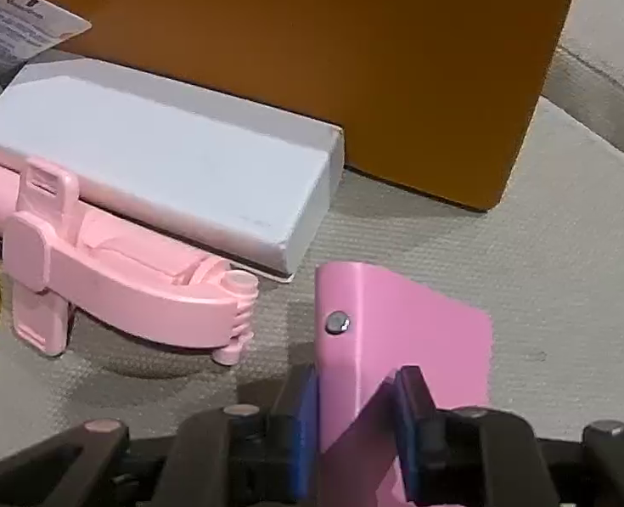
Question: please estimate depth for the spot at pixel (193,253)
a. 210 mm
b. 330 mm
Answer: a. 210 mm

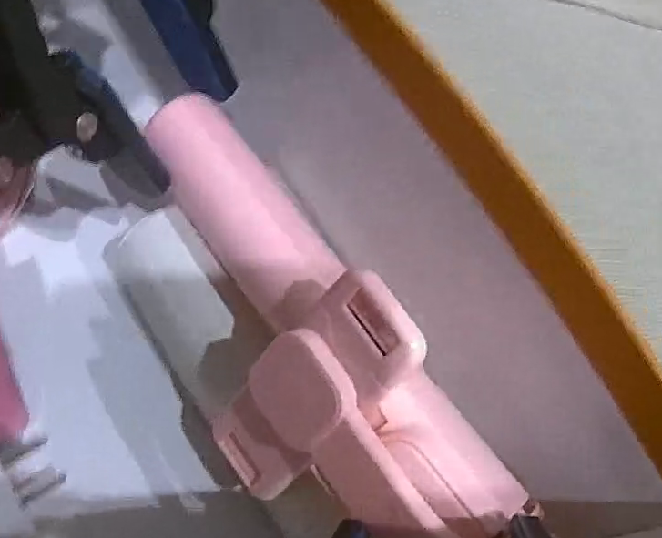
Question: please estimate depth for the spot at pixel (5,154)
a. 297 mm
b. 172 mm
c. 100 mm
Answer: b. 172 mm

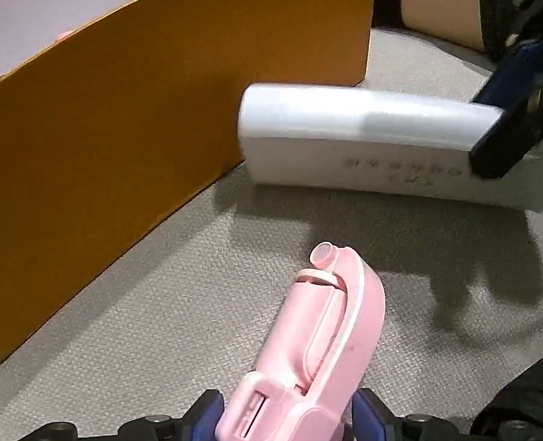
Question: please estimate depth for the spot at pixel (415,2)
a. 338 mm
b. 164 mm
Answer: a. 338 mm

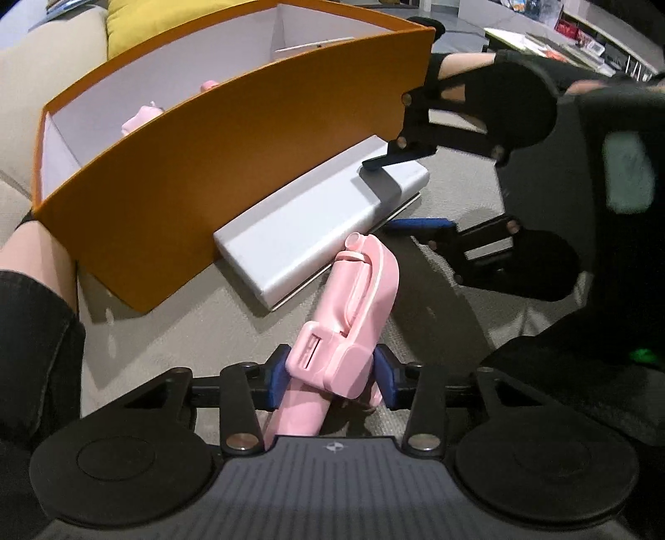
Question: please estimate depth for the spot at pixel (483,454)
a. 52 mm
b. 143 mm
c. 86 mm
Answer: a. 52 mm

